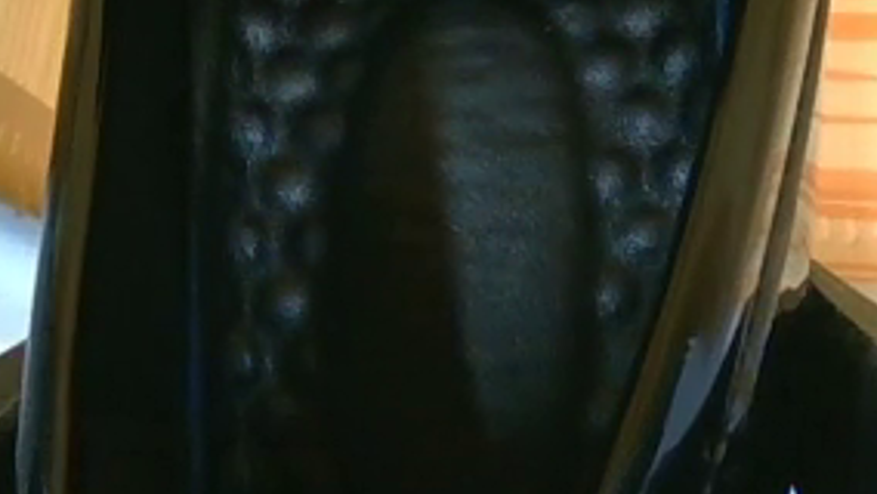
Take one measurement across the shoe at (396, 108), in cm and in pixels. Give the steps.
Real span ≈ 6.1 cm
Edge pixels: (62, 97), (806, 122)
Span in the image = √((806 - 62)² + (122 - 97)²) = 744 px
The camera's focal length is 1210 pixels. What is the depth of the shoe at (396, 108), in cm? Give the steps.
Depth = focal length × real span / span in the image = 1210 × 6.1 / 744 = 9.9 cm
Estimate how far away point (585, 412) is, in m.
0.098
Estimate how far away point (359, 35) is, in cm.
10.7
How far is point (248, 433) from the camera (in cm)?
10.1
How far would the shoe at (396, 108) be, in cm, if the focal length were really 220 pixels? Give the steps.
Depth = focal length × real span / span in the image = 220 × 6.1 / 744 = 1.8 cm
